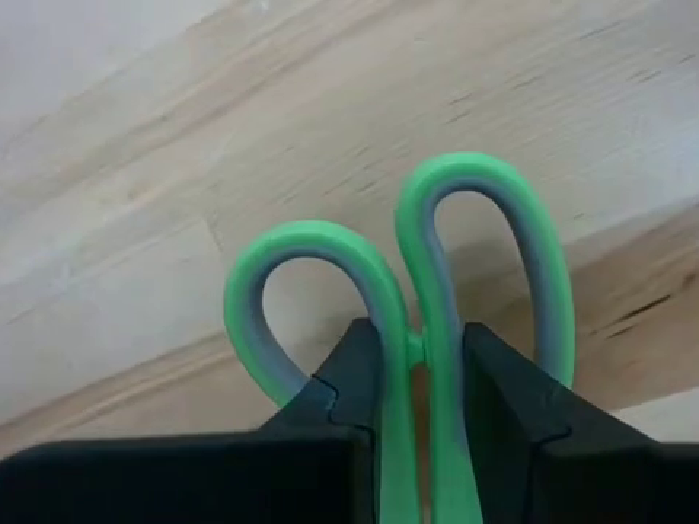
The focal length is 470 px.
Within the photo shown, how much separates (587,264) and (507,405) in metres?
0.05

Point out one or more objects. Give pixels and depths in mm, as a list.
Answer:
- scissors [434,309]: 95 mm

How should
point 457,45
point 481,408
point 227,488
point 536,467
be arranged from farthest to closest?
point 457,45
point 481,408
point 536,467
point 227,488

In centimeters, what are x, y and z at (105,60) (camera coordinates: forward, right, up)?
(13.2, -6.5, 5.4)

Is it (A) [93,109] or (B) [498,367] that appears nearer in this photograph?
(B) [498,367]

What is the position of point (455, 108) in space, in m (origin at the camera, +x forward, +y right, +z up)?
(0.110, 0.025, 0.036)

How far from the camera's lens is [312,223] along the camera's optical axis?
3.93 inches

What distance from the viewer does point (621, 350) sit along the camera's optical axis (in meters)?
0.11

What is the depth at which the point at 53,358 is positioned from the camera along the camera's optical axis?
0.15 m

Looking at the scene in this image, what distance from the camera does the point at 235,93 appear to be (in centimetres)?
12.4

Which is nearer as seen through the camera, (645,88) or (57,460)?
(57,460)

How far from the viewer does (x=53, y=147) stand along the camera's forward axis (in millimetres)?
141

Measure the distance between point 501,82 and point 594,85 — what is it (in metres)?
0.02

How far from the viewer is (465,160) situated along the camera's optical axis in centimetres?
9.3

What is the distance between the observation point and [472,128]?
0.11 metres

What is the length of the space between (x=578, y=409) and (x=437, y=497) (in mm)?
48

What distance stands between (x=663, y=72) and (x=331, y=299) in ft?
0.31

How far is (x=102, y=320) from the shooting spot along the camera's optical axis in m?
0.14
